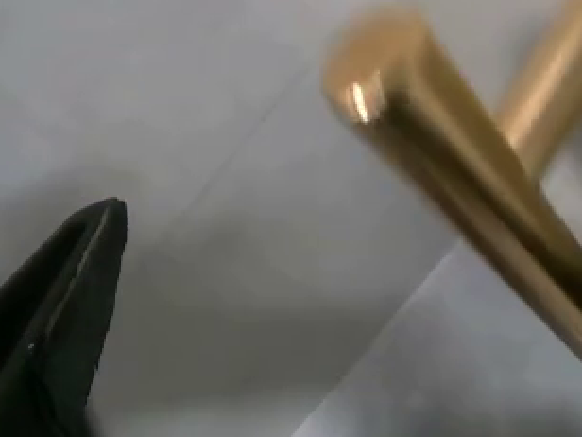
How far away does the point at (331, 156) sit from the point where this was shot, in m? 0.701 m, roughly.
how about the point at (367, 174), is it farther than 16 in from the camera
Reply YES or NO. YES
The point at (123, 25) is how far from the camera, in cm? 53.6 cm from the camera.
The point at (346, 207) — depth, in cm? It's 74.4 cm away.
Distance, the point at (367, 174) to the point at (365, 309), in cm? Approximately 20.6 cm.
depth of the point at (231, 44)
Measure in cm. I'd estimate 58.6 cm.
